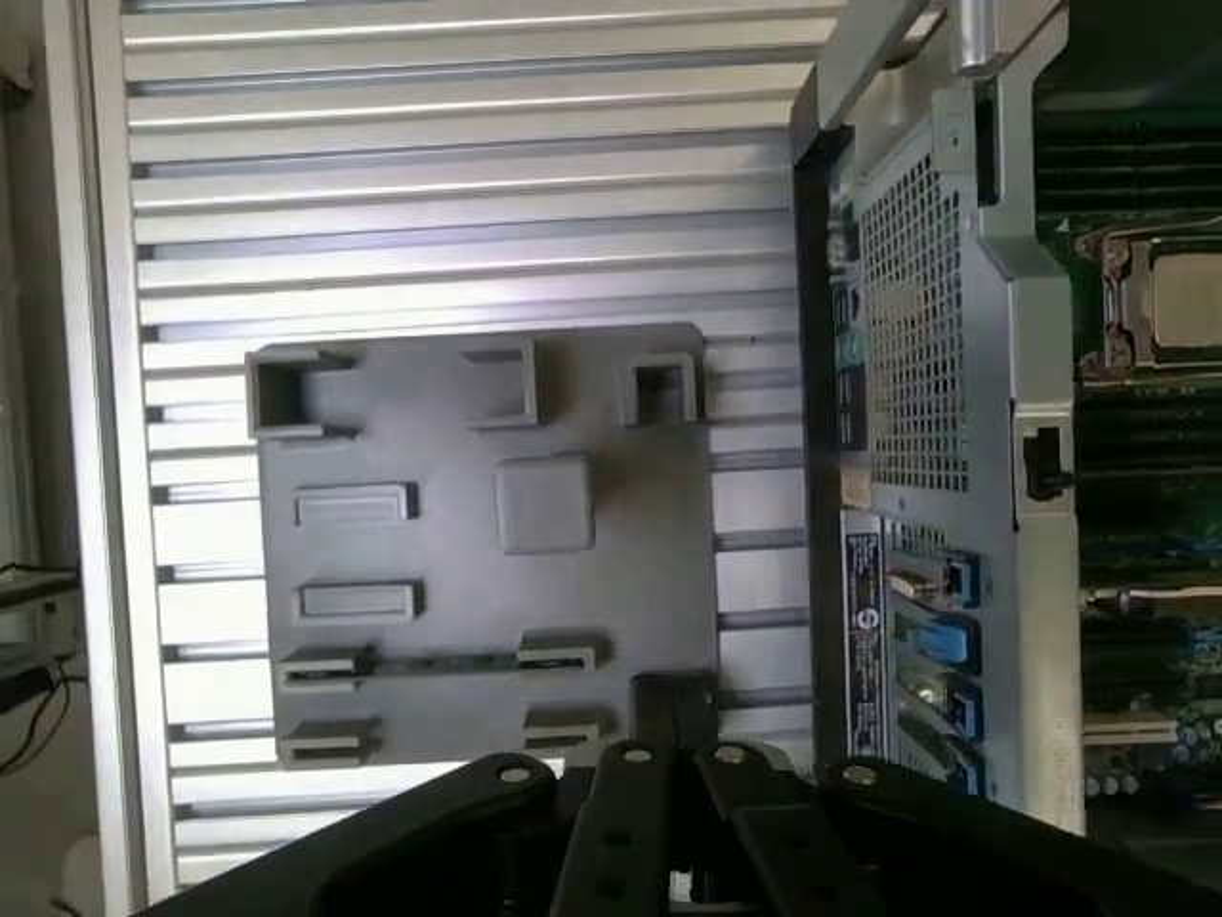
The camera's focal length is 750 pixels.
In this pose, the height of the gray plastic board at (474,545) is one hundred forty-five millimetres.
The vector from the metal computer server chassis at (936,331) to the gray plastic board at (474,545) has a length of two hundred twenty-four millimetres.
